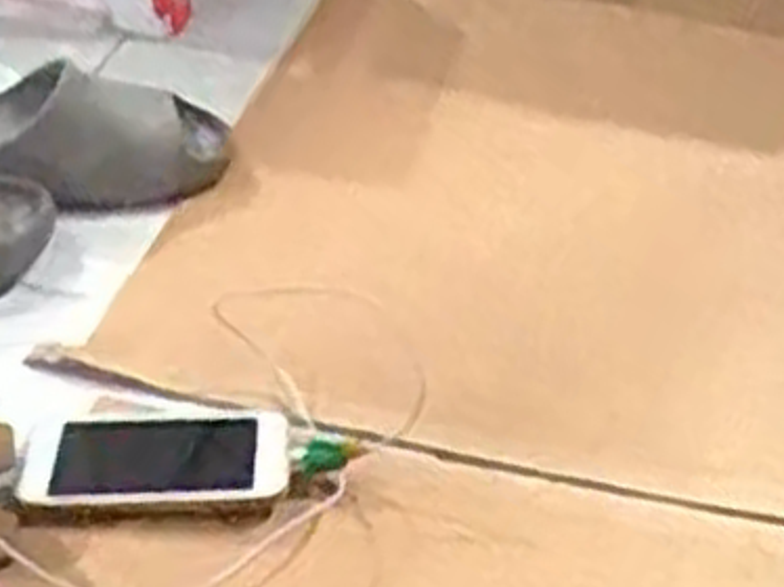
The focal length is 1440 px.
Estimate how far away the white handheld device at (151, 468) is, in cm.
90.3
